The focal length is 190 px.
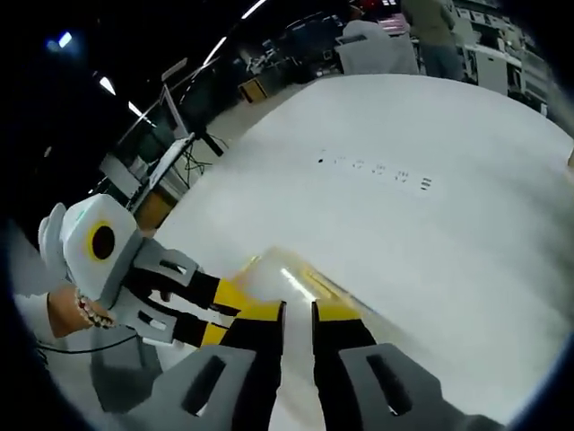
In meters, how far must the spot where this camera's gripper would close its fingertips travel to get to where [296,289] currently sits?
0.120

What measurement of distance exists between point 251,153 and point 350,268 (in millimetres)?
481

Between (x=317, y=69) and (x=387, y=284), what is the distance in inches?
216.65

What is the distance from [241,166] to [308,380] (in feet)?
1.771

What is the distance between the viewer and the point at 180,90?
4040mm

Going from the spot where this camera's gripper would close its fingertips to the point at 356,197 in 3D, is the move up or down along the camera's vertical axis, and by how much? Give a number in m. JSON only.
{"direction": "up", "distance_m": 0.089}

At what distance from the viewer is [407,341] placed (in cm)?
14.2

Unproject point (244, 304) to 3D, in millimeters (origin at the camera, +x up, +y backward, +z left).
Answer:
(-63, -125, 37)

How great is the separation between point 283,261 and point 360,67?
1221 mm

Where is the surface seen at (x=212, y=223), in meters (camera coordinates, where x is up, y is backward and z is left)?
(-0.011, -0.433, 0.201)

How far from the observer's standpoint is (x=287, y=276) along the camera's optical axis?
25.9cm

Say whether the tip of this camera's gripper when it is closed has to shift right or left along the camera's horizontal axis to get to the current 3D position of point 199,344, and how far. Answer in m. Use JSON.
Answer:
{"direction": "left", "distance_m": 0.077}

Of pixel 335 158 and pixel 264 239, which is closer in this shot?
pixel 264 239

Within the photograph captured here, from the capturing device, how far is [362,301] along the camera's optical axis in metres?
0.194

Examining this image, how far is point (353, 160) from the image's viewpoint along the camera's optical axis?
33.4 centimetres

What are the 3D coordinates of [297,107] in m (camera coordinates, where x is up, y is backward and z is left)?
(0.439, -0.657, -0.012)

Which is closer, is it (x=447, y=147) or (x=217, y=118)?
(x=447, y=147)

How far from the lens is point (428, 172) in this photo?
0.242 m

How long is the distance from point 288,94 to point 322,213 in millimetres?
4622

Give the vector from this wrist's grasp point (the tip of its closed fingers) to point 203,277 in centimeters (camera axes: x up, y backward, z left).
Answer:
(0.9, -0.7, 8.4)

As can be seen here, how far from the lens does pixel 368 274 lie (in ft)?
0.687

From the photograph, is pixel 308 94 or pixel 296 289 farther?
pixel 308 94

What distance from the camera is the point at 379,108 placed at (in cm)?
40.8

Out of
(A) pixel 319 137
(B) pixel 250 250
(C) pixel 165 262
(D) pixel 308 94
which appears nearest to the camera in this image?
(C) pixel 165 262

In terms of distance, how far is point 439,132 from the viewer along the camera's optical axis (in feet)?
0.895

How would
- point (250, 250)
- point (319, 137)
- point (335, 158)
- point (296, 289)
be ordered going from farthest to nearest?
point (319, 137), point (335, 158), point (250, 250), point (296, 289)

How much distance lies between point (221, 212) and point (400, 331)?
433 millimetres
